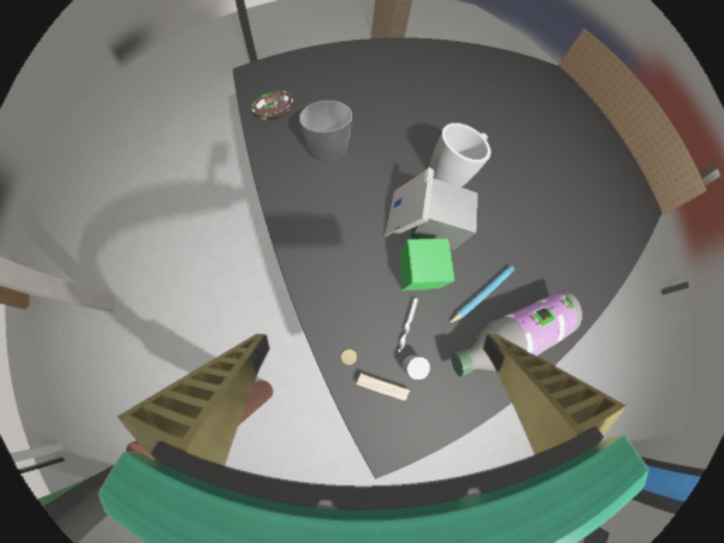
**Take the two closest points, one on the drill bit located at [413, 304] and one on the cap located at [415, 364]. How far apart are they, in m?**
Approx. 0.010m

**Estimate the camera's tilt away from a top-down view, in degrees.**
Approx. 14 degrees

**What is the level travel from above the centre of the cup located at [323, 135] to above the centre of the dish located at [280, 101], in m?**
Approx. 0.149m

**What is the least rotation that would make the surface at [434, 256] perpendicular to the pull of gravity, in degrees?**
Approx. 0 degrees

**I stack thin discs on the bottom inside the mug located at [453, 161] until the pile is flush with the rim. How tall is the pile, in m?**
Approx. 0.076m

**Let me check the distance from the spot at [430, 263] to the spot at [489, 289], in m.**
Approx. 0.112m

